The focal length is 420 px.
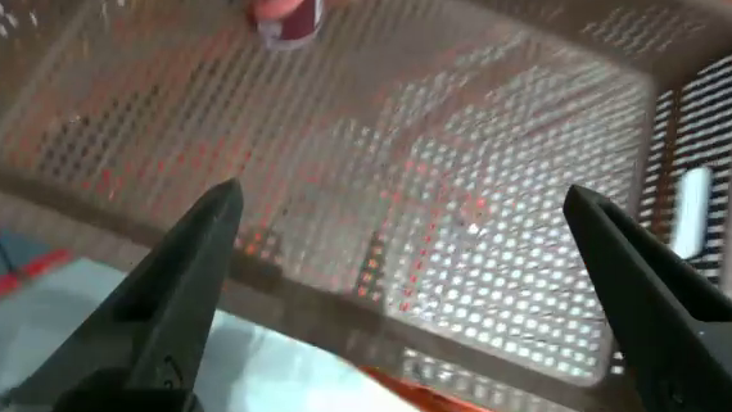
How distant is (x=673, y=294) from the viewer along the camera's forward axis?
0.085 m

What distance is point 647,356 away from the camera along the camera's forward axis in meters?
0.087

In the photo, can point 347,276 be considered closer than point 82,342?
No

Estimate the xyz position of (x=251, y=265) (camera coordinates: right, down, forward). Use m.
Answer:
(-0.084, 0.043, 0.310)

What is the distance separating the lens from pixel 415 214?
0.338 metres

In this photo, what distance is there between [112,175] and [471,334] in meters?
0.296

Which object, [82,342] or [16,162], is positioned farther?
[16,162]

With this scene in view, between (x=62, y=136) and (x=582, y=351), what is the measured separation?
43.1 centimetres

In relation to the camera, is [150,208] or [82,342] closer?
[82,342]

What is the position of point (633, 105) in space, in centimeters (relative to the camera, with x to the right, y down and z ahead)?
(24.8, -9.3, 38.4)

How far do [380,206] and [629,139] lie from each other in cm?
23.9

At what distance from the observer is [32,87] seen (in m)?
0.328

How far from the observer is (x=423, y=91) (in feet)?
1.201

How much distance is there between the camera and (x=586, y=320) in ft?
1.087

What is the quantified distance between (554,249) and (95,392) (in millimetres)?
342

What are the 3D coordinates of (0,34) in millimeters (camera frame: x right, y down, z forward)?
(-258, -121, 304)

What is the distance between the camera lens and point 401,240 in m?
0.332

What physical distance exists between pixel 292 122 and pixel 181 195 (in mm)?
102

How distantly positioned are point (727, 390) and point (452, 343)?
0.858ft

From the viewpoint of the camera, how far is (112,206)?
12.29 inches

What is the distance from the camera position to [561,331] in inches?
12.90
